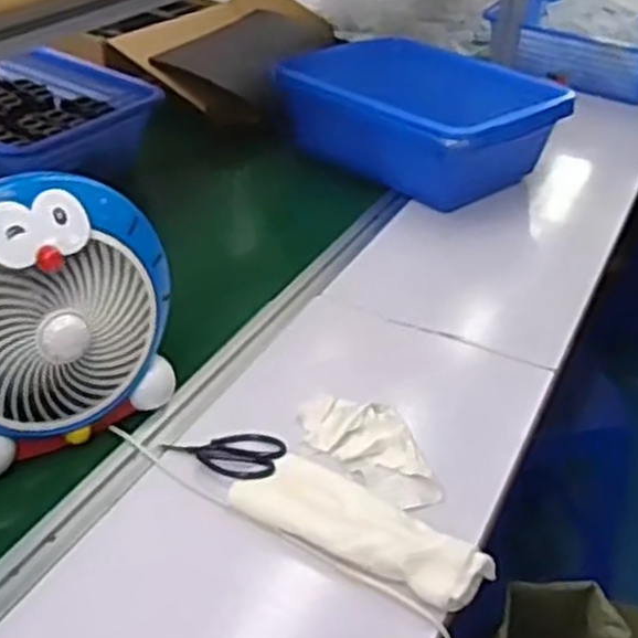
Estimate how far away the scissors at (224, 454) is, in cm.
80.1
